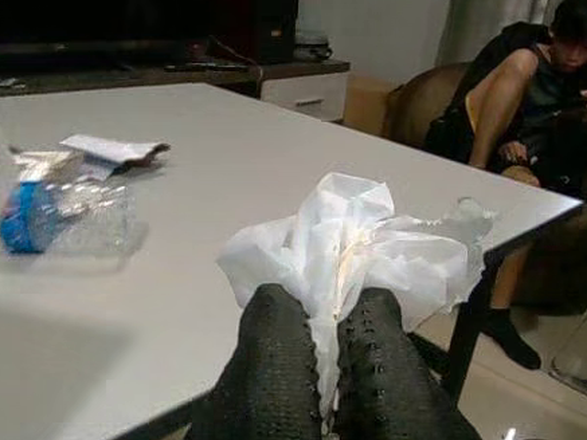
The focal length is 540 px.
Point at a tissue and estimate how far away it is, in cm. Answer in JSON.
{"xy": [352, 238], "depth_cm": 10.2}
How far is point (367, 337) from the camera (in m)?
0.08
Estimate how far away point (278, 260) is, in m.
0.10
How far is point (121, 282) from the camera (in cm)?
36.8
